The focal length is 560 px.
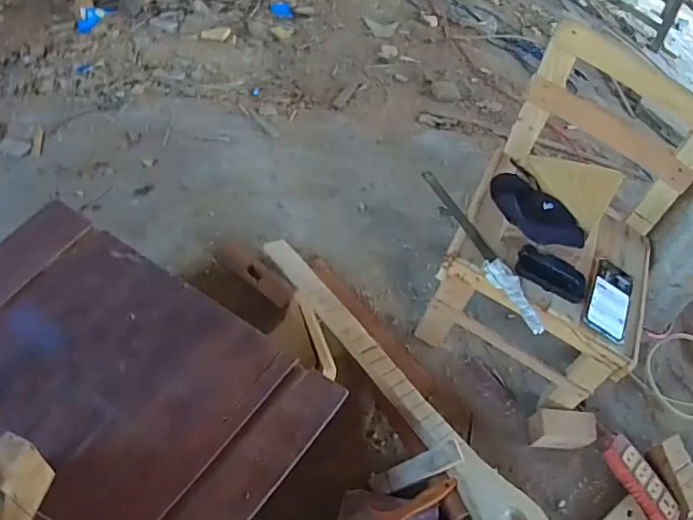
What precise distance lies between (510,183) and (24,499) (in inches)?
29.69

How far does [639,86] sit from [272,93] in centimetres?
89.5

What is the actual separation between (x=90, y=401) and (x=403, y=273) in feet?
2.070

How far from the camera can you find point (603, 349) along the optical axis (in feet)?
2.476

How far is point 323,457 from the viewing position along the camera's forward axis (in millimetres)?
797

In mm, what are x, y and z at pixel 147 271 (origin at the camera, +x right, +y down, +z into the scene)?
(-260, 12, 703)

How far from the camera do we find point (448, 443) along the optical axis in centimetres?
73.2

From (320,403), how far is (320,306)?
0.881 feet

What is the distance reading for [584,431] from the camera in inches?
33.52

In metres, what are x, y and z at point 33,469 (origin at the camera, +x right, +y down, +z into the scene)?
(-0.302, 0.200, 0.455)

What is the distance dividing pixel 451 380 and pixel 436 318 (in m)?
0.109

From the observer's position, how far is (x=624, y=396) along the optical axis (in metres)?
0.989

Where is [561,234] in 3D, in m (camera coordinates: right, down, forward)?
(0.302, -0.044, 0.744)

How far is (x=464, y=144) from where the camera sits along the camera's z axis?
1375mm

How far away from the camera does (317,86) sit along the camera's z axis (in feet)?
4.647

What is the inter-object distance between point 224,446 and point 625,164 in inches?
63.21

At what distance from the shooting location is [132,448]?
54.9 centimetres

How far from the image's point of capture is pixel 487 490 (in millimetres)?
718
